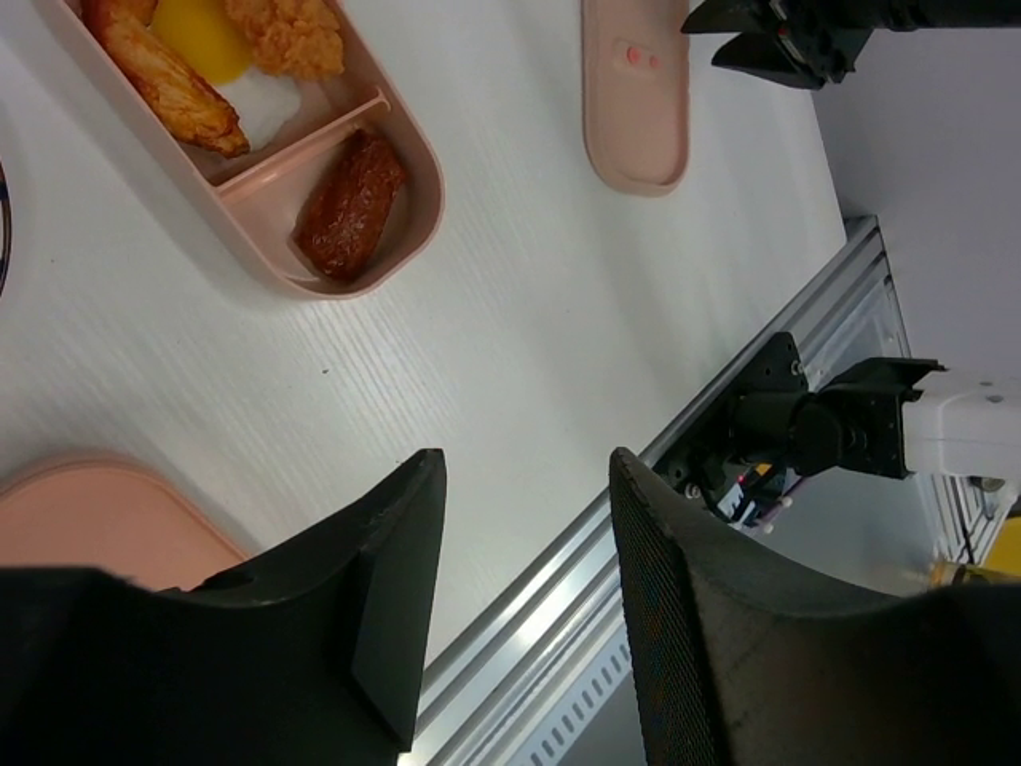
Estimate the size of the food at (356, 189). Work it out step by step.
Physical size ≈ 7.2 cm
Edges: (322, 272), (379, 138)
Size in the image = √((379 - 322)² + (272 - 138)²) = 146 px
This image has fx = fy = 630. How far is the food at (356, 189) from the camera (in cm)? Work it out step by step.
Depth = focal length × physical size / size in the image = 630 × 7.2 / 146 = 31.1 cm
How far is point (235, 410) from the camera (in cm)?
30.0
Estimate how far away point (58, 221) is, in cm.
25.5
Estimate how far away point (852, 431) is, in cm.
41.7
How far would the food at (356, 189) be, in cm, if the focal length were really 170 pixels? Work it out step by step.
Depth = focal length × physical size / size in the image = 170 × 7.2 / 146 = 8.4 cm
